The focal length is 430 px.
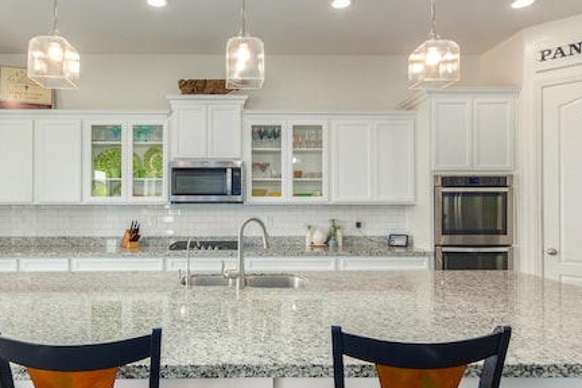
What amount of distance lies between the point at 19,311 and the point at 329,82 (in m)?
3.71

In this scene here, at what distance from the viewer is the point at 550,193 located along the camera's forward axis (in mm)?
3826

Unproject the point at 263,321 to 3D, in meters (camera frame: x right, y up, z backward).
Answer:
(-0.09, -0.42, -1.39)

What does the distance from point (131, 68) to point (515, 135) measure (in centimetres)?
365

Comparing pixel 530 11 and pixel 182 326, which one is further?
pixel 530 11

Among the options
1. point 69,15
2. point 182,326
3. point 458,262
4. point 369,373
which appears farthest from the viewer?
point 458,262

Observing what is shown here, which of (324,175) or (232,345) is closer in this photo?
(232,345)

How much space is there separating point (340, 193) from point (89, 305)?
289 cm

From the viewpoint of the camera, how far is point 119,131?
3919 millimetres

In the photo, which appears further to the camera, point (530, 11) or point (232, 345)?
point (530, 11)

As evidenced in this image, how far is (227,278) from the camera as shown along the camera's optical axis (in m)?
2.26

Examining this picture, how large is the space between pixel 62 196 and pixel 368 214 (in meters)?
3.00

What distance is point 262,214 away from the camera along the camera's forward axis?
436 centimetres

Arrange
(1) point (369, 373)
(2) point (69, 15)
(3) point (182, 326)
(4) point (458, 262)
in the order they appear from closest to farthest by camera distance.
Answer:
(1) point (369, 373) < (3) point (182, 326) < (2) point (69, 15) < (4) point (458, 262)

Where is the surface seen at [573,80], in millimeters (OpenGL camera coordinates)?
(2240, 910, -3734)

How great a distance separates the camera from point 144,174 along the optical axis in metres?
3.97

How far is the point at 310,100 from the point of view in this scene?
4.46 m

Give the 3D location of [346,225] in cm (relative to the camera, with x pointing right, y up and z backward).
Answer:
(55, -33, -442)

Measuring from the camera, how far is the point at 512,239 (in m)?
3.91

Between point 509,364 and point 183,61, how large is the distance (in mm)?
3998

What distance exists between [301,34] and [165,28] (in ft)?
3.93

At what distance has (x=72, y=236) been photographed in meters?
4.07

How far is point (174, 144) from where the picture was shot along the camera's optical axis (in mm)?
3884
